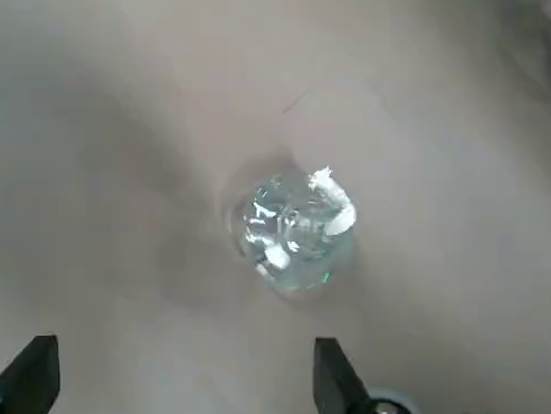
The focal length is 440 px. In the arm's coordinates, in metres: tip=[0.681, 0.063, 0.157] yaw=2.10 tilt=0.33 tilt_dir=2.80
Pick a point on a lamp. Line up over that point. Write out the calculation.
Lamp: at (298, 225)
Spot straight below the gripper: (148, 292)
Gap right in the image ≈ 0.094 m
Gap up in the image ≈ 0.046 m
Image right, in the arm's axes = (cos(yaw), sin(yaw)) = (cos(2.10), sin(2.10)) = (-0.505, 0.863)
Image up, in the arm's axes = (-sin(yaw), cos(yaw)) = (-0.863, -0.505)
Move = gap right × image right + gap up × image up = 0.094 × (-0.505, 0.863) + 0.046 × (-0.863, -0.505) = (-0.087, 0.058) m
New position = tip + move = (0.681, 0.063) + (-0.087, 0.058) = (0.594, 0.121) m
Distance to move = √((-0.087)² + 0.058²) = 0.105 m
Lined up already (within 0.02 m)? 0.105 ≥ 0.02, so no
